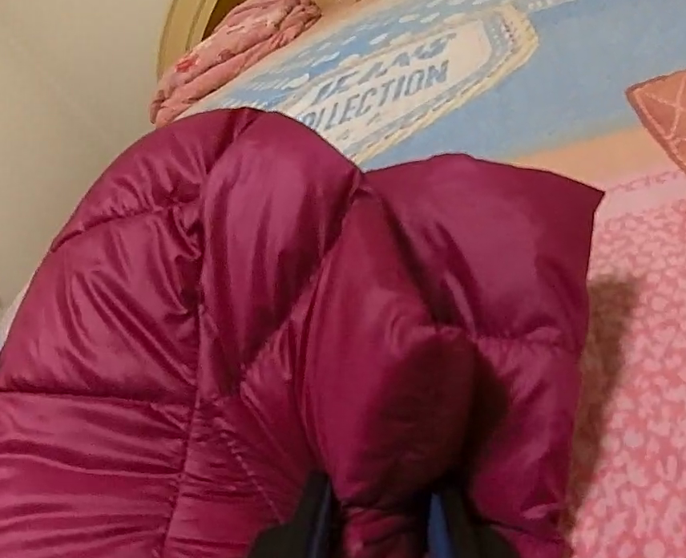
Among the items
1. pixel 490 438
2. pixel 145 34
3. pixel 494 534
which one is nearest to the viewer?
pixel 494 534

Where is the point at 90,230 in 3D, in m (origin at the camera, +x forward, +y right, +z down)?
(0.158, -0.089, -0.020)

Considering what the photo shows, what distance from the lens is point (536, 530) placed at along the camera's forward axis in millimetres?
93

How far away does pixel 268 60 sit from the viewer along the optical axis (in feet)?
3.826

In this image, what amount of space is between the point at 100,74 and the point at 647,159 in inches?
93.03

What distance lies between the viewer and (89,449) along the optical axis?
0.125 meters

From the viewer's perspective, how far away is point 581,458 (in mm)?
110

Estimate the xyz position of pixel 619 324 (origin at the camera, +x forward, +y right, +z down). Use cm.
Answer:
(13.4, 8.5, 1.1)

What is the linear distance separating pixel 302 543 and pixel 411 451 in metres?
0.030

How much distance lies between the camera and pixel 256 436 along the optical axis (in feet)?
0.392

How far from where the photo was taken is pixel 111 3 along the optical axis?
5.601 feet

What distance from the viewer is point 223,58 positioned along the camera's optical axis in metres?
1.334

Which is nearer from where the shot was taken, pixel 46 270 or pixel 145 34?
pixel 46 270

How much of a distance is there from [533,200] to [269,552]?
0.101m

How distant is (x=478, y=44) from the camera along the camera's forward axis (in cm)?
40.6

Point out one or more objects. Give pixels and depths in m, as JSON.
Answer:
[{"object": "shiny magenta quilted puffer jacket", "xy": [138, 366], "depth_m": 0.132}]

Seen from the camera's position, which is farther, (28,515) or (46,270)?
(46,270)

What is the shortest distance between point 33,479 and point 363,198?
13.0 cm
